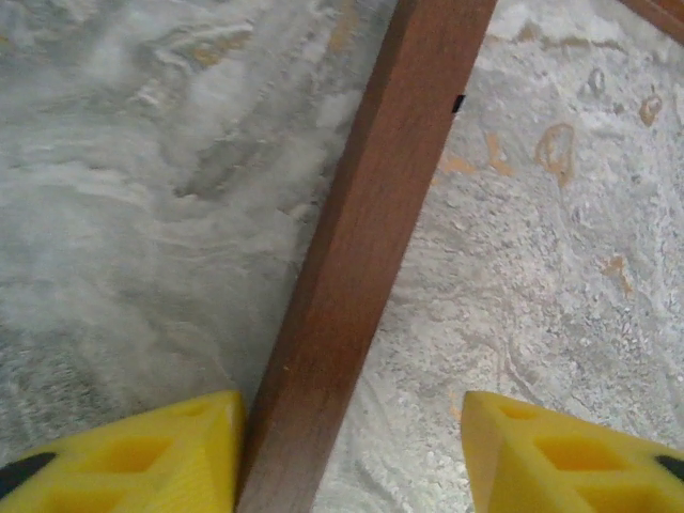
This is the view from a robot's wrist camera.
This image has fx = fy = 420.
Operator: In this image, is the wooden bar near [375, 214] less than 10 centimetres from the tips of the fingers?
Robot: Yes
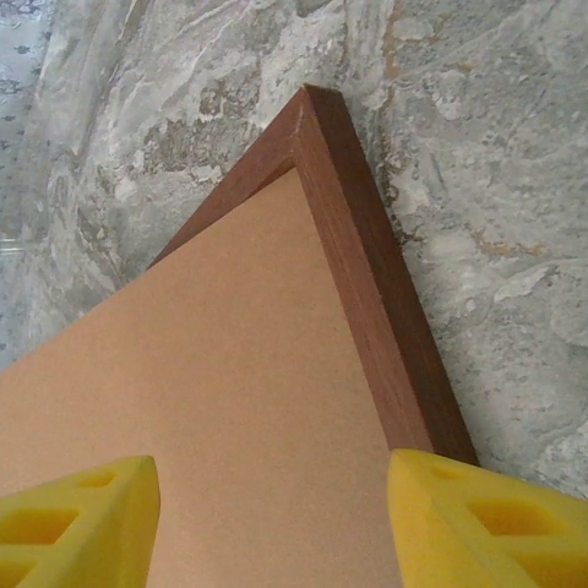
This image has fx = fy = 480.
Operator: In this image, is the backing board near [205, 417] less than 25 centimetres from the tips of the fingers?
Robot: Yes
